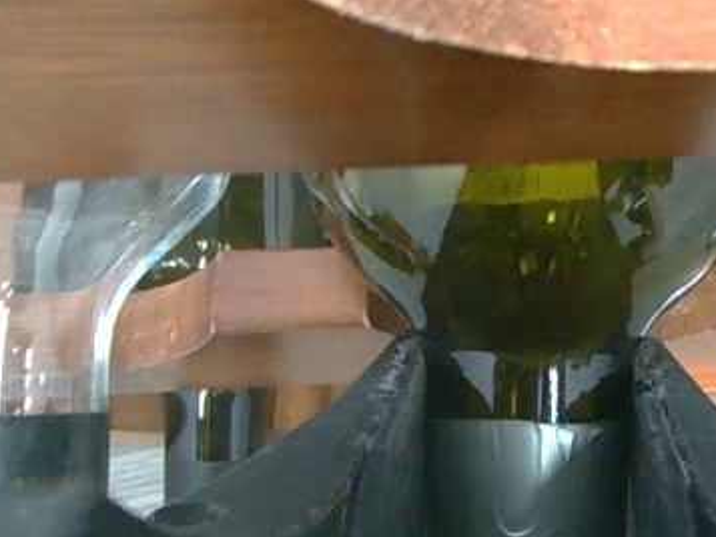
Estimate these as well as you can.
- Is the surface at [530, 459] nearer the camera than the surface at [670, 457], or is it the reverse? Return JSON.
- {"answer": "surface at [670, 457]"}
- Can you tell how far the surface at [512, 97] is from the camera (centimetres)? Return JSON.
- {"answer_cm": 6.2}
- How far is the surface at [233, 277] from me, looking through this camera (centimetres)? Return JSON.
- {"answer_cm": 15.2}
